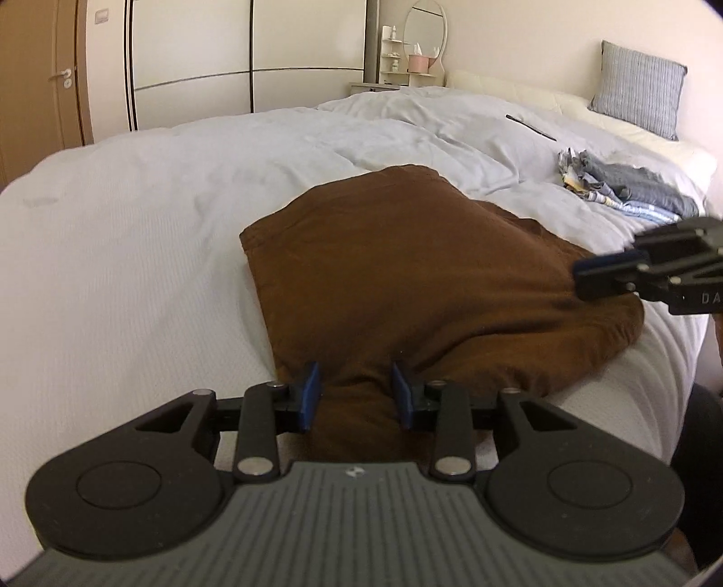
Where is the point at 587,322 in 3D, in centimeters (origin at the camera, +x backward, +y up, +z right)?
(-18.2, -2.1, 15.3)

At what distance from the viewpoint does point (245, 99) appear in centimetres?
183.8

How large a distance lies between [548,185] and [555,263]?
400 millimetres

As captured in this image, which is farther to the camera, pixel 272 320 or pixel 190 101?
pixel 190 101

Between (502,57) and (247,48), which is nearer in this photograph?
(502,57)

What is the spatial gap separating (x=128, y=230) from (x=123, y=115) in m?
1.85

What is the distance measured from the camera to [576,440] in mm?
60

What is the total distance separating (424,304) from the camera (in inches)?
7.10

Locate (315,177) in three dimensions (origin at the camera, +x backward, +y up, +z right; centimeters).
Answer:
(-48.0, 16.8, -5.8)

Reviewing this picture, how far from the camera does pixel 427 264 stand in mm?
196

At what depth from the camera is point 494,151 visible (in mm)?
660

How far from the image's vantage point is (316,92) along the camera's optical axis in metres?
2.05

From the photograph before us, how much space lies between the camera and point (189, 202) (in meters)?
0.38

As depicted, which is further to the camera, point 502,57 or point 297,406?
point 502,57

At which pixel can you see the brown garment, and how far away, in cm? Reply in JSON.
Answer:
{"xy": [407, 271], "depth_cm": 19.3}

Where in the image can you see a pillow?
(637, 88)

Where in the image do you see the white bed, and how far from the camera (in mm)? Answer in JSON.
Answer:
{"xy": [113, 271], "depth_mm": 241}

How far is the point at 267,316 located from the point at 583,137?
118.4cm

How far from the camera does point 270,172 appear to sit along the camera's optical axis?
1.596ft

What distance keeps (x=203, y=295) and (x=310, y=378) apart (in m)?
0.14
